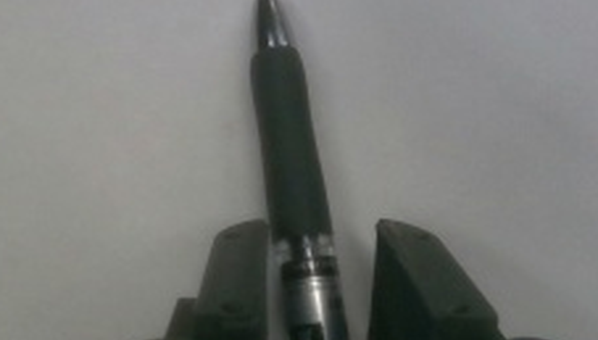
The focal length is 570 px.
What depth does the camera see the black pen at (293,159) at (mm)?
It's about 112 mm away.
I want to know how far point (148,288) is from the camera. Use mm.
I'd say 114 mm.
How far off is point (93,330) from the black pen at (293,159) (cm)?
My estimate is 5.3 cm.
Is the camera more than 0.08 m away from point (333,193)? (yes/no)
yes
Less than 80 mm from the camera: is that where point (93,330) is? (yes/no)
no
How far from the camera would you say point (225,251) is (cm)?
Its depth is about 8.5 cm.
